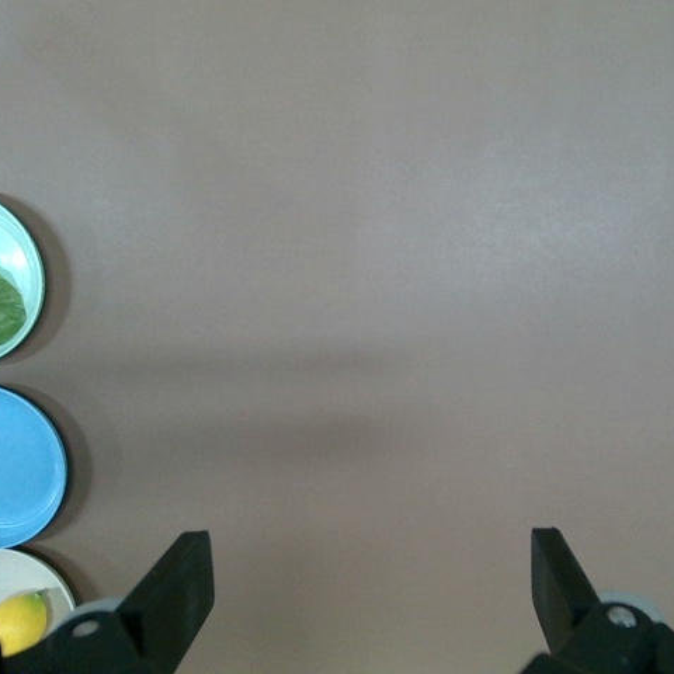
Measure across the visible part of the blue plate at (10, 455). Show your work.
Real span: about 18.1 cm
Edges: (11, 392), (11, 545)
Span in pixels = 545 - 392 = 153 px
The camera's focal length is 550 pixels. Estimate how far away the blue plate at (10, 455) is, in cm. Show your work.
Depth = focal length * real span / span in pixels = 550 * 18.1 / 153 = 65.1 cm
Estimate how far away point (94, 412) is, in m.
0.63
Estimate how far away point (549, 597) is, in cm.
13.0
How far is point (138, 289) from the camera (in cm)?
61.5
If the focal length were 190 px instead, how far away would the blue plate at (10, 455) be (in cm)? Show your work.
Depth = focal length * real span / span in pixels = 190 * 18.1 / 153 = 22.5 cm
